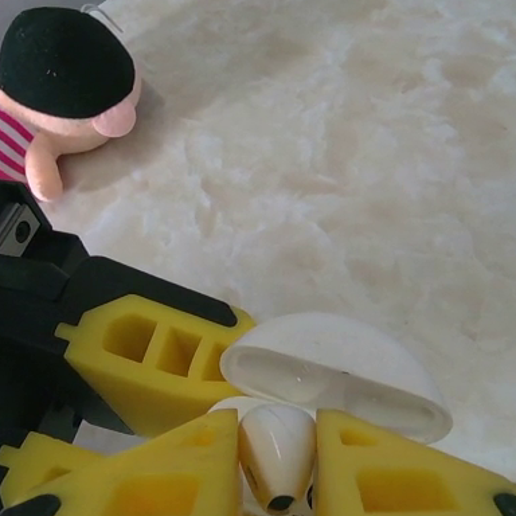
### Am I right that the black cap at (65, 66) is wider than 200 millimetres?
No.

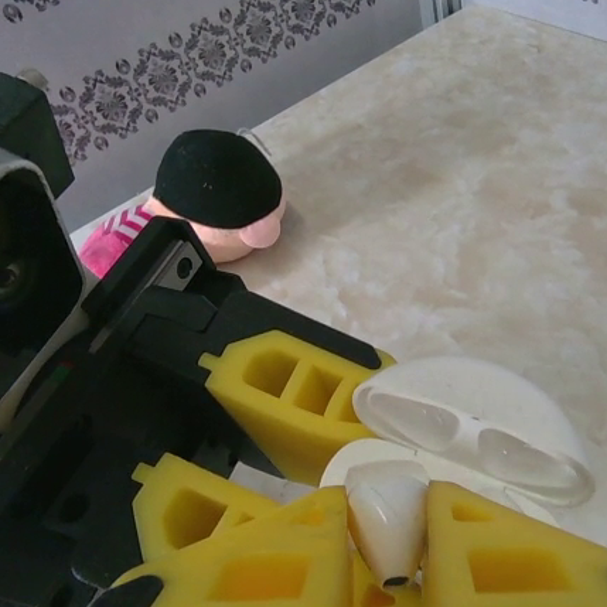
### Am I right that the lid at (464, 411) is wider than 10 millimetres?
Yes.

